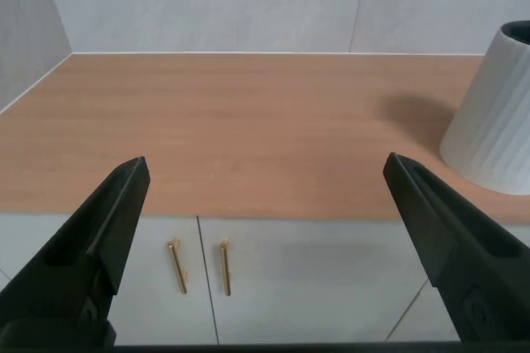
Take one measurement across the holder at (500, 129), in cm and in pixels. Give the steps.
Physical size ≈ 23.0 cm
Opposite edges: (500, 27), (500, 192)
Size in pixels = 192 - 27 = 165 px
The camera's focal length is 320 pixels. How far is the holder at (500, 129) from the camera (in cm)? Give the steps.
Distance = focal length · physical size / size in pixels = 320 · 23.0 / 165 = 44.6 cm
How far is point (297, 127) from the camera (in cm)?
60.0
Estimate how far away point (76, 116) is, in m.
0.630
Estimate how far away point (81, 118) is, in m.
0.626
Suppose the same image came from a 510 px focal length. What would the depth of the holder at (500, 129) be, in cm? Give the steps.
Distance = focal length · physical size / size in pixels = 510 · 23.0 / 165 = 71.1 cm
